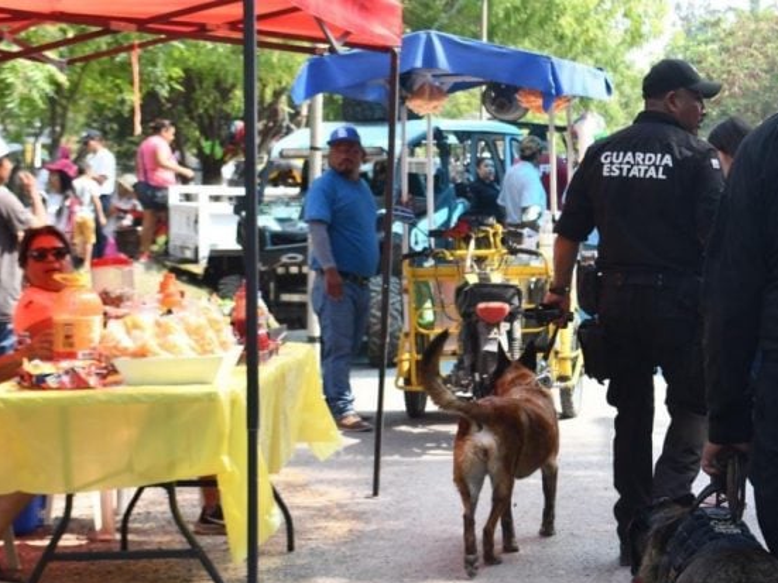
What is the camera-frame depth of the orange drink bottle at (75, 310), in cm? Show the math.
Opposite edges: (75, 272), (75, 358)
Real size across the line of sight ≈ 33.8 cm
Apparent size = 358 − 272 = 86 px
Focal length ≈ 1600 px
Depth = focal length × real size ÷ apparent size = 1600 × 33.8 ÷ 86 = 628.8 cm
